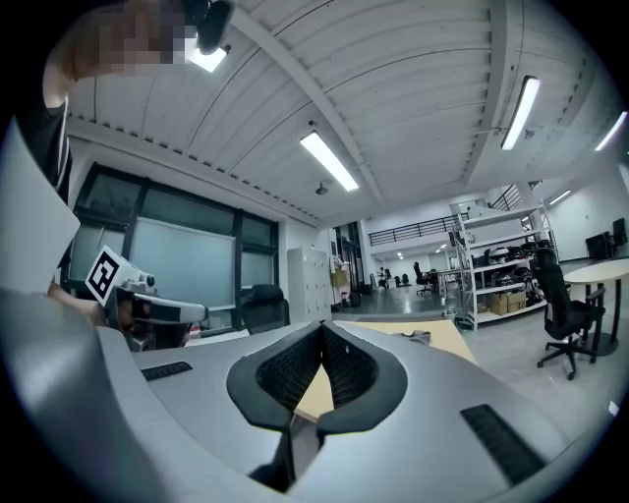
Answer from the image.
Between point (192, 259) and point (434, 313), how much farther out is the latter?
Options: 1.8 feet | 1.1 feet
1.8 feet
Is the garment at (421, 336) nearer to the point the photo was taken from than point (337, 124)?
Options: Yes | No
Yes
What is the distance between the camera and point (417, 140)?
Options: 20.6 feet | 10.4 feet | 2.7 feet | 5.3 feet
5.3 feet
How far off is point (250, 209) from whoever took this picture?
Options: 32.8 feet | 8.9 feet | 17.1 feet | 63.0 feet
8.9 feet
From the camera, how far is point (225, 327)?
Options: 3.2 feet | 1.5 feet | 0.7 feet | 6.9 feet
6.9 feet
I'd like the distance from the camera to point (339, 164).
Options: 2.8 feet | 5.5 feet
5.5 feet
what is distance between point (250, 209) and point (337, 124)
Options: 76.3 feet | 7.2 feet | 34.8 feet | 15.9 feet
7.2 feet
